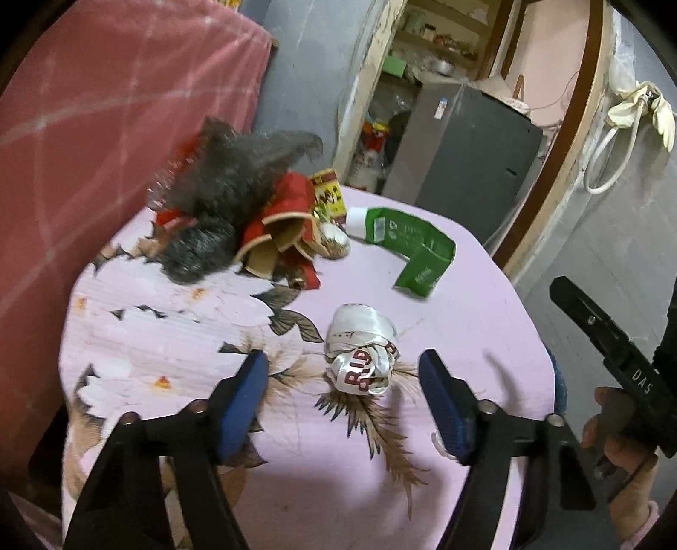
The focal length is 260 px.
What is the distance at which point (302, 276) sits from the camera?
0.626ft

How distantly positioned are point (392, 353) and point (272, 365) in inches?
2.55

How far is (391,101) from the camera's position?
4.744 ft

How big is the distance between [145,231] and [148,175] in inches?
3.16

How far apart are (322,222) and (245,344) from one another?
13.9 cm

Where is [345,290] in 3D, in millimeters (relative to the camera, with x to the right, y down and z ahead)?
(5, 12, 200)

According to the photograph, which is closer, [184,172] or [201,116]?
[184,172]

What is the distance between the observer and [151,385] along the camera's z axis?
4.15 inches

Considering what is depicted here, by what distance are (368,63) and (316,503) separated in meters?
0.722

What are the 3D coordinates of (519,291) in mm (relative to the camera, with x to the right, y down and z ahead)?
(708, 57, 842)

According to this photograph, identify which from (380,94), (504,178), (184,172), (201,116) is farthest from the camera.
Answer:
(380,94)

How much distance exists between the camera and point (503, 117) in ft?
2.549

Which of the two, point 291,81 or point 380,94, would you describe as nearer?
point 291,81

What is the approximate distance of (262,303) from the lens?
0.547ft

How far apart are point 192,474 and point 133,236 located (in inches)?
8.60

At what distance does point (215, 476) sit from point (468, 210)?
48.86 inches

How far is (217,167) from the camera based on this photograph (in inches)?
5.59

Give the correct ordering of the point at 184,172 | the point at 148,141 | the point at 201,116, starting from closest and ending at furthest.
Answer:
1. the point at 184,172
2. the point at 148,141
3. the point at 201,116

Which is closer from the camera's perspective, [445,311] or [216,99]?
[445,311]

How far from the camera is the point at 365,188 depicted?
5.058 feet

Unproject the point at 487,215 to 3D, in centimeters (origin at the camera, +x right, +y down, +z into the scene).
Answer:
(70.1, -28.9, 106.4)

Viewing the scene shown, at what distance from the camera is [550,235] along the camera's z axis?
683 millimetres

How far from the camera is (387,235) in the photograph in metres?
0.261
